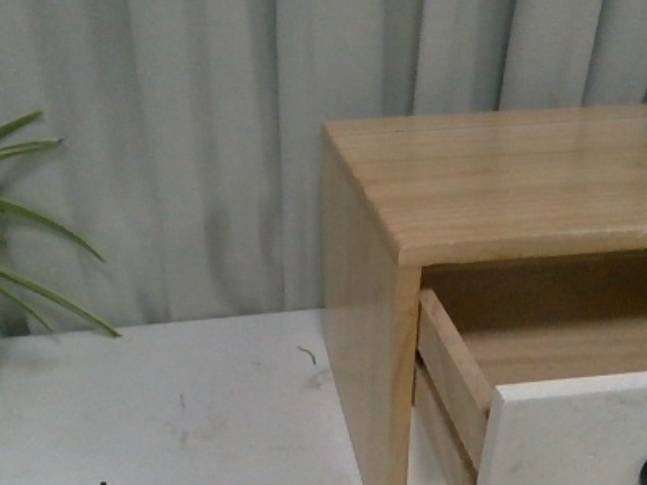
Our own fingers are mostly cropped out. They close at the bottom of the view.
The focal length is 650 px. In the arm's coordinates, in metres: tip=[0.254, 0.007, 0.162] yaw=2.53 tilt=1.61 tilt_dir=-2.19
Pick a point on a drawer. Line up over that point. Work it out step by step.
Drawer: at (562, 454)
Going straight down, the gripper lands: below the image
Error right in the image ≈ 0.087 m
Error up in the image ≈ 0.105 m
Image right, in the arm's axes = (cos(yaw), sin(yaw)) = (cos(2.53), sin(2.53)) = (-0.819, 0.574)
Image up, in the arm's axes = (-sin(yaw), cos(yaw)) = (-0.574, -0.819)
Move = error right × image right + error up × image up = 0.087 × (-0.819, 0.574) + 0.105 × (-0.574, -0.819) = (-0.132, -0.036) m
Target = tip + move = (0.254, 0.007) + (-0.132, -0.036) = (0.122, -0.029) m
Length of the move = √((-0.132)² + (-0.036)²) = 0.137 m
Lined up before the move (within 0.02 m)? 0.137 ≥ 0.02, so no
